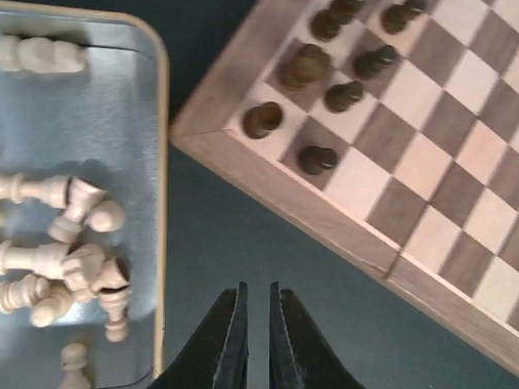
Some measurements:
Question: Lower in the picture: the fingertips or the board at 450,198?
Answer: the fingertips

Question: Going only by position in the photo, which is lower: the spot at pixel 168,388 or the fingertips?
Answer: the spot at pixel 168,388

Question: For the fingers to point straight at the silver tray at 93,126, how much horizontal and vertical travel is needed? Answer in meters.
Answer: 0.089 m left, then 0.001 m up

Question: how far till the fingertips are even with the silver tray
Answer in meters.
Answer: about 0.129 m

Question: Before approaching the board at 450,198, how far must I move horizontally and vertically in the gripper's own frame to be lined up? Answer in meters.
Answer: 0.112 m right, then 0.045 m down

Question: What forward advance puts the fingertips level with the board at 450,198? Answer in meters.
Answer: about 0.136 m

